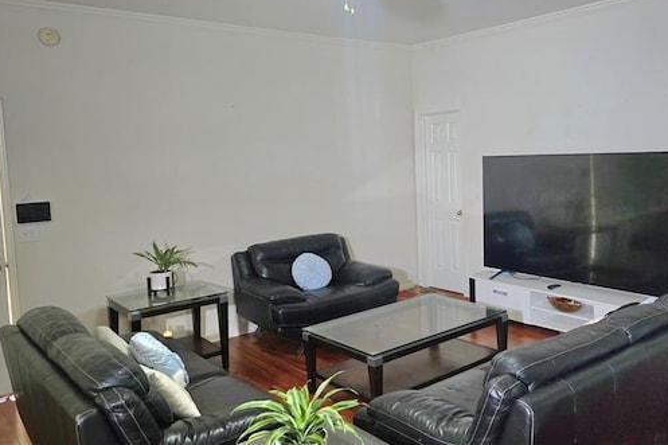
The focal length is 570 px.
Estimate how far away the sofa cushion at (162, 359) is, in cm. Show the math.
Edge pixels: (130, 337), (189, 382)
Actual size: about 34.2 cm
Size in pixels = sqrt((189 - 130)^2 + (382 - 337)^2) = 74 px
Depth = focal length * actual size / size in pixels = 570 * 34.2 / 74 = 263.4 cm
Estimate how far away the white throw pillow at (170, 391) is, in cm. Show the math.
Edge pixels: (143, 365), (185, 418)
Actual size: about 28.0 cm
Size in pixels = sqrt((185 - 143)^2 + (418 - 365)^2) = 68 px
Depth = focal length * actual size / size in pixels = 570 * 28.0 / 68 = 234.7 cm
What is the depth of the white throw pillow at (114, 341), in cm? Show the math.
Edge pixels: (95, 328), (129, 349)
Actual size: about 18.6 cm
Size in pixels = sqrt((129 - 95)^2 + (349 - 328)^2) = 40 px
Depth = focal length * actual size / size in pixels = 570 * 18.6 / 40 = 265.1 cm
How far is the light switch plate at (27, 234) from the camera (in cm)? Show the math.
Edge pixels: (15, 233), (41, 233)
Actual size: about 18.4 cm
Size in pixels = 41 - 15 = 26 px
Depth = focal length * actual size / size in pixels = 570 * 18.4 / 26 = 403.4 cm
